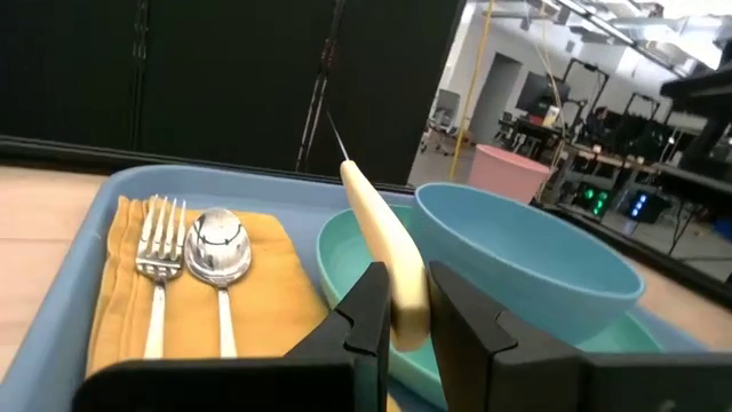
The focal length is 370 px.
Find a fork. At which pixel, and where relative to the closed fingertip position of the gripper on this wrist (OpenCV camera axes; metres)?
[158,258], offset (-0.140, 0.010, 0.118)

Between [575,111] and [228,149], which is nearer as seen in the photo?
[228,149]

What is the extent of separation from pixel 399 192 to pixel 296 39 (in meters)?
1.73

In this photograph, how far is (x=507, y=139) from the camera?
476.6cm

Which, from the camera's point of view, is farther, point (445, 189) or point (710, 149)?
point (710, 149)

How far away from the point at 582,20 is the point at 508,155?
214.62 inches

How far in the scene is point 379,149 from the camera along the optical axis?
256.4 cm

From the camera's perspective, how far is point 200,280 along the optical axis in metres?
0.23

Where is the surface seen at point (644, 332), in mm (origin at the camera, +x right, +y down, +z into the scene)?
(201, 89, 267)

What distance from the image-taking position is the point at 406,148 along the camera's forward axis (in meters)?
2.71

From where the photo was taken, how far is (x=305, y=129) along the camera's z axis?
7.050 feet

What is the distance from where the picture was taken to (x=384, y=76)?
7.652 ft

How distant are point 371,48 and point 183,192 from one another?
6.847ft

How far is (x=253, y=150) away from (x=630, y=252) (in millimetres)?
1846

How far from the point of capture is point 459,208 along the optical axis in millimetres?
311

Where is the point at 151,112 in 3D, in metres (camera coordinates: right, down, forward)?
(-1.087, -0.490, 1.838)

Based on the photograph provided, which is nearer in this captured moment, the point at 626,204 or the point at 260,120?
the point at 260,120

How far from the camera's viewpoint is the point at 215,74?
185.4cm

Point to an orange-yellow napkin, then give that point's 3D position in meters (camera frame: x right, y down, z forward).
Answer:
(281,291), at (-0.057, 0.053, 0.244)
